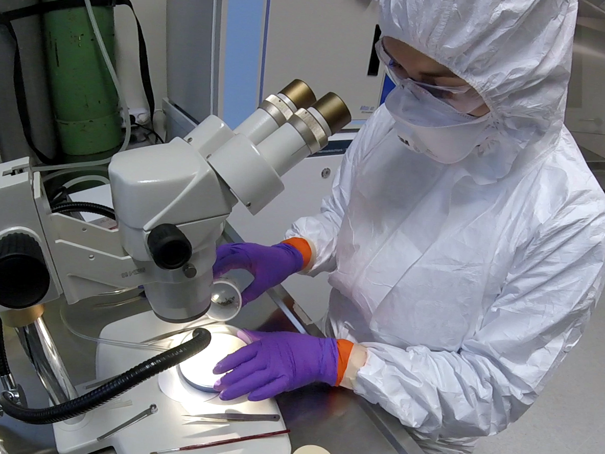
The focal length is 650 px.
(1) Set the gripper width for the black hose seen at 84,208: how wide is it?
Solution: 1.4 cm
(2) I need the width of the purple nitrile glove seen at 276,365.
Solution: 8.1 cm
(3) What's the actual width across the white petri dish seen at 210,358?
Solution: 9.8 cm
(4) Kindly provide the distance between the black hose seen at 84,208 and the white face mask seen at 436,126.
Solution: 50.6 cm
